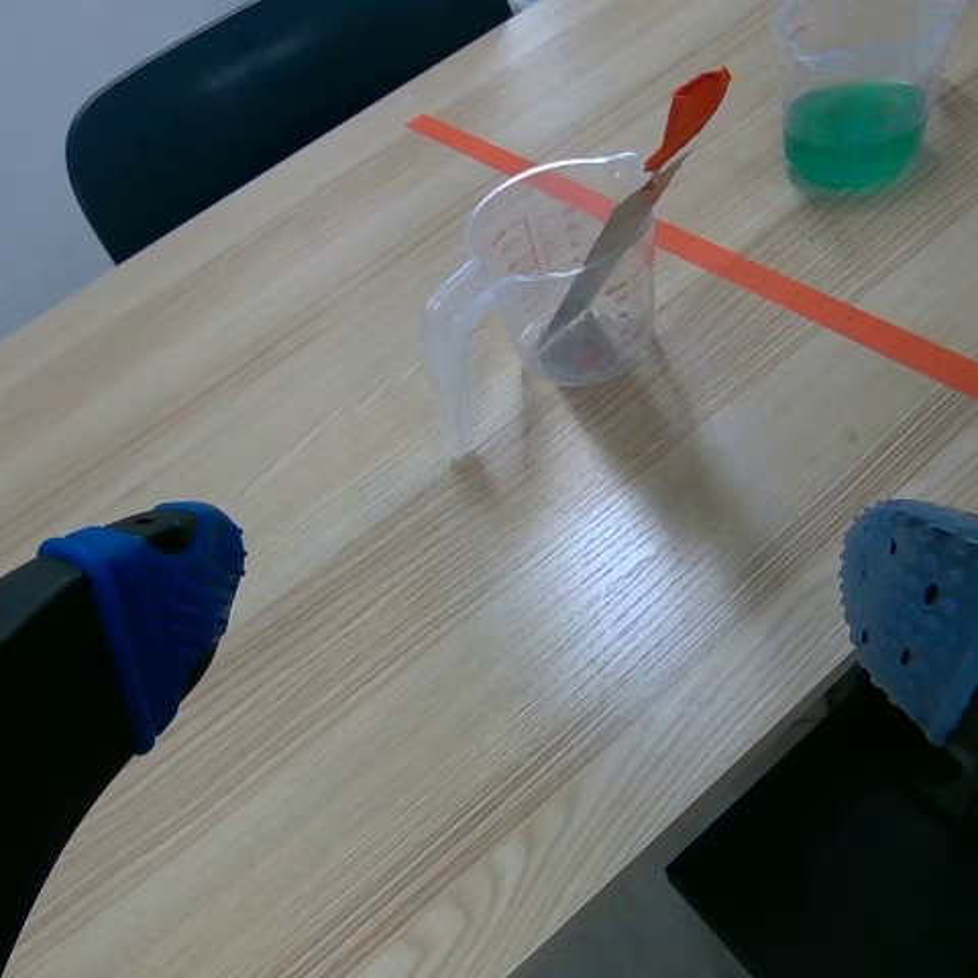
Is the width of the green liquid over 1.2 in? Write 1 for yes and 0 for no. Answer: 1
Identify the direction, left or right, in which the green liquid must move to be horizontally centred in the picture. Answer: Left
